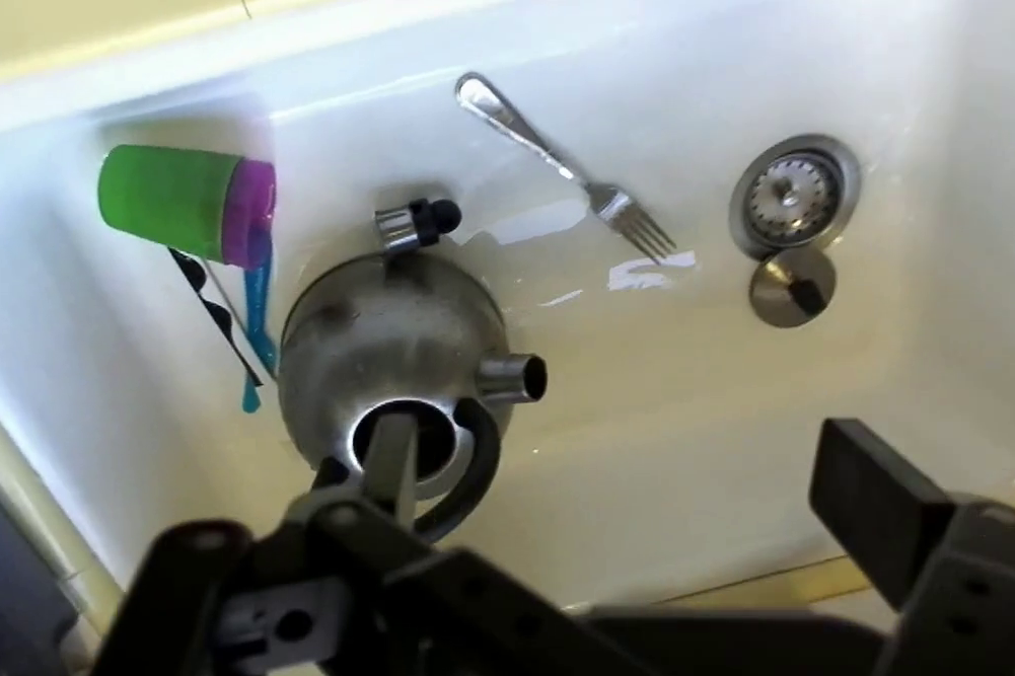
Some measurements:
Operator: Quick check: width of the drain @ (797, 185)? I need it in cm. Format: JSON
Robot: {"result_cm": 10.9}
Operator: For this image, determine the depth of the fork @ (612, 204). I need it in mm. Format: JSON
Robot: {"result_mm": 580}
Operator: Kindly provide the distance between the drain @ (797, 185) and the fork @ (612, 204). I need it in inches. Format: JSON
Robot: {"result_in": 6.3}
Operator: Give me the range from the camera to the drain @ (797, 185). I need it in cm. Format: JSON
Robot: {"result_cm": 61.0}
